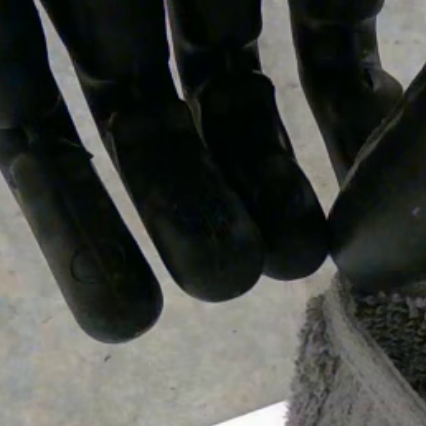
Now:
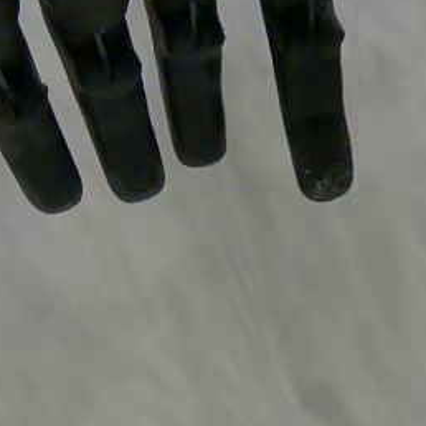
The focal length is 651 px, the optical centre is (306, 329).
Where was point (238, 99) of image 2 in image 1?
[275, 7]
